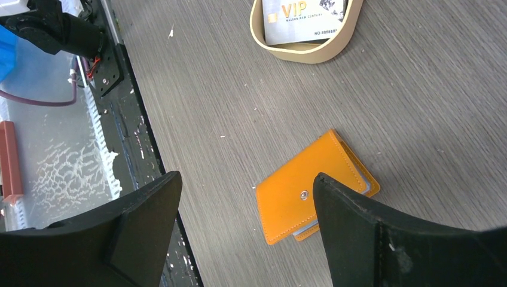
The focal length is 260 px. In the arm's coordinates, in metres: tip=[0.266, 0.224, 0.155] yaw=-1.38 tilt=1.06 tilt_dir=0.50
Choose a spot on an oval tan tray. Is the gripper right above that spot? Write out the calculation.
Oval tan tray: at (296, 52)
Going straight down, the gripper lands at: (304, 176)
Error right in the image ≈ 0.002 m
Error up in the image ≈ 0.117 m
Image right, in the arm's axes = (cos(yaw), sin(yaw)) = (cos(-1.38), sin(-1.38)) = (0.190, -0.982)
Image up, in the arm's axes = (-sin(yaw), cos(yaw)) = (0.982, 0.190)
Move = error right · image right + error up · image up = 0.002 · (0.190, -0.982) + 0.117 · (0.982, 0.190) = (0.115, 0.020) m
Target = tip + move = (0.266, 0.224) + (0.115, 0.020) = (0.381, 0.244) m
Length of the move = √(0.115² + 0.020²) = 0.117 m
Lined up (within 0.02 m)? 0.117 ≥ 0.02, so no
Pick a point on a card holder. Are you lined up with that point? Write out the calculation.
Card holder: at (287, 214)
Going straight down, the gripper lands at: (304, 176)
Error right in the image ≈ -0.015 m
Error up in the image ≈ -0.037 m
Image right, in the arm's axes = (cos(yaw), sin(yaw)) = (cos(-1.38), sin(-1.38)) = (0.190, -0.982)
Image up, in the arm's axes = (-sin(yaw), cos(yaw)) = (0.982, 0.190)
Move = error right · image right + error up · image up = -0.015 · (0.190, -0.982) + (-0.037) · (0.982, 0.190) = (-0.039, 0.008) m
Target = tip + move = (0.266, 0.224) + (-0.039, 0.008) = (0.227, 0.232) m
Length of the move = √((-0.039)² + 0.008²) = 0.040 m
Lined up (within 0.02 m)? 0.040 ≥ 0.02, so no
